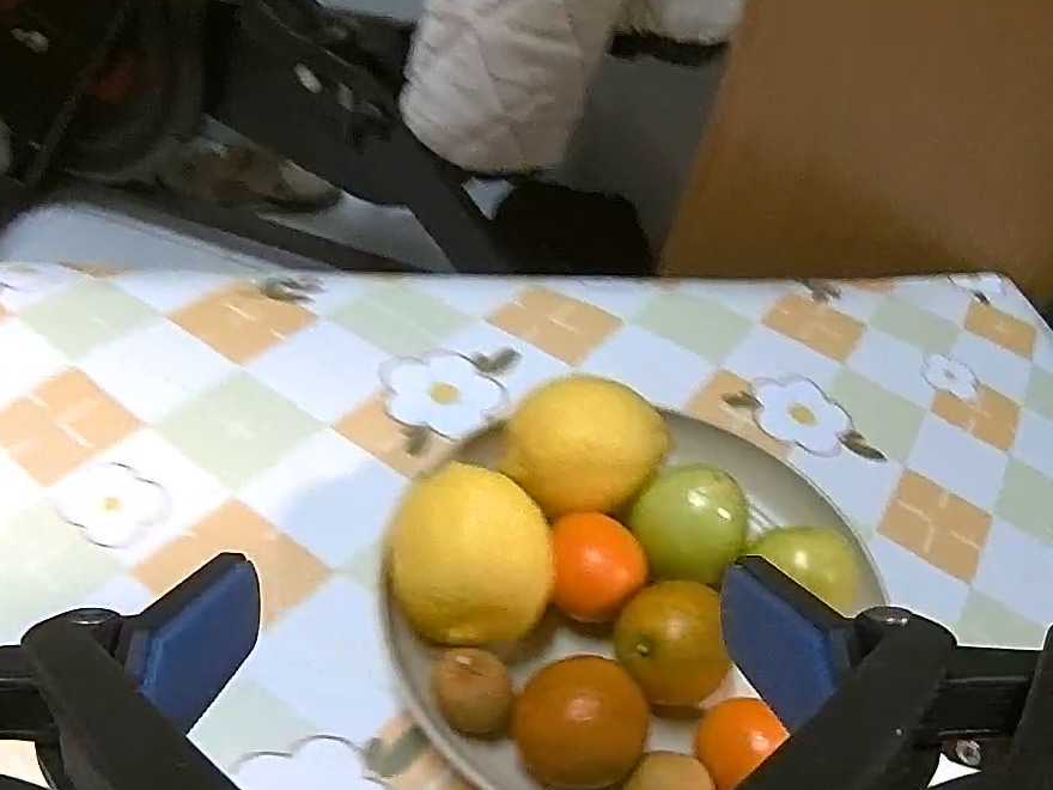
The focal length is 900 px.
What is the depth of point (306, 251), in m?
1.305
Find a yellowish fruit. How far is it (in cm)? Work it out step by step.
Pixel: (470, 555)
Edge pixels: (470, 466), (470, 644)
Size in pixels = 644 - 466 = 178 px
Physical size: about 6.0 cm
Distance from the camera = focal length * physical size / size in pixels = 900 * 6.0 / 178 = 30.3 cm
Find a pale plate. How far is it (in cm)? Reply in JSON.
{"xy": [783, 497], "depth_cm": 36.5}
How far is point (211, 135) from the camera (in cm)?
138.3
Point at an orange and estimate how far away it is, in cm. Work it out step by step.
Pixel: (597, 555)
Edge pixels: (599, 514), (599, 621)
Size in pixels = 621 - 514 = 107 px
Physical size: about 3.9 cm
Distance from the camera = focal length * physical size / size in pixels = 900 * 3.9 / 107 = 32.8 cm
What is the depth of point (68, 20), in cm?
107.3
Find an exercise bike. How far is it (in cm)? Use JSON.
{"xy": [132, 10], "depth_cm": 103.7}
